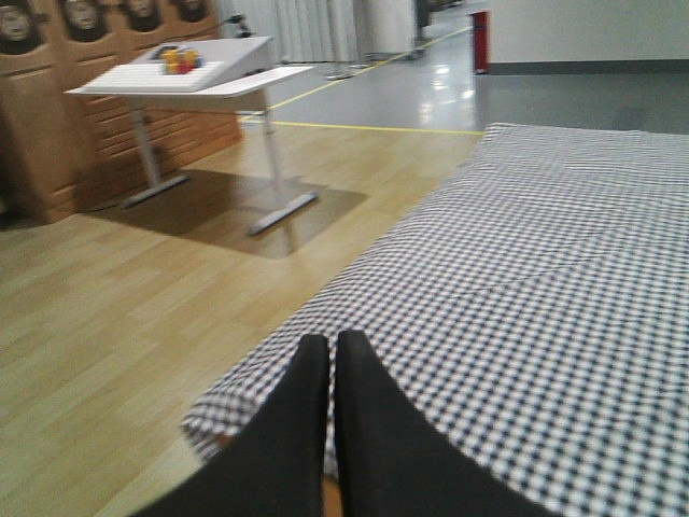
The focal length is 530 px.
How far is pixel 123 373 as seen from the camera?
1732 millimetres

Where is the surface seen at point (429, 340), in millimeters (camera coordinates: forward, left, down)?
(841, -151, 163)

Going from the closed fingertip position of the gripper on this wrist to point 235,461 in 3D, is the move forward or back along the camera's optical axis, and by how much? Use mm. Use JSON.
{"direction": "back", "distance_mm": 49}

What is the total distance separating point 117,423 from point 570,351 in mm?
1258

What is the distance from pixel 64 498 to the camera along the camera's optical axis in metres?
1.307

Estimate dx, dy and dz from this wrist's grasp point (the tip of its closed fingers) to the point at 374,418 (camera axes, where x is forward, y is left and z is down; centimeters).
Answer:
(-3.9, -0.6, -0.3)

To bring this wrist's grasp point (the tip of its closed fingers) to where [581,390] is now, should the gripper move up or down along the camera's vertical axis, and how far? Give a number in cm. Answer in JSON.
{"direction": "down", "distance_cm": 17.6}

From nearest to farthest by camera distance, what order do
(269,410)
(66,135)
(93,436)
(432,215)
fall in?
1. (269,410)
2. (432,215)
3. (93,436)
4. (66,135)

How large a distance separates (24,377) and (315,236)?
50.22 inches

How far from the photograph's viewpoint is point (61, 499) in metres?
1.304

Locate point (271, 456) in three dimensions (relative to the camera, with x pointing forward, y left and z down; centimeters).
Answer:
(7.2, 0.8, 2.9)

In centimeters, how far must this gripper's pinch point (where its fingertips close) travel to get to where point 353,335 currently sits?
1.1

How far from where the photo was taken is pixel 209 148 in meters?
3.934

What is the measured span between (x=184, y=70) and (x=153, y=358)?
4.654 ft

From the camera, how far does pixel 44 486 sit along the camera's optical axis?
134.7cm

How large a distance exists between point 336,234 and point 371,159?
1047 mm

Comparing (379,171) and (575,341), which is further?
(379,171)

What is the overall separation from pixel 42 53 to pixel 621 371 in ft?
10.184

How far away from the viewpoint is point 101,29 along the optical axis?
10.255 feet

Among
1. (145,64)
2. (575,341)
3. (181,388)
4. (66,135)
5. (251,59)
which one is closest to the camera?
(575,341)

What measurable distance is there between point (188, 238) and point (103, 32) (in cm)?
145.2

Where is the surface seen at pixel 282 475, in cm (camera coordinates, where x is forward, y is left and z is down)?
(6.7, 0.6, 3.0)

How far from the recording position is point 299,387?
3.61 inches

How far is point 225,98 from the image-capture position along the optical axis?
2.305 meters

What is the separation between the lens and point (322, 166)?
3439mm

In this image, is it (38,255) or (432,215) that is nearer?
(432,215)

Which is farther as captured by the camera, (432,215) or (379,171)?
(379,171)
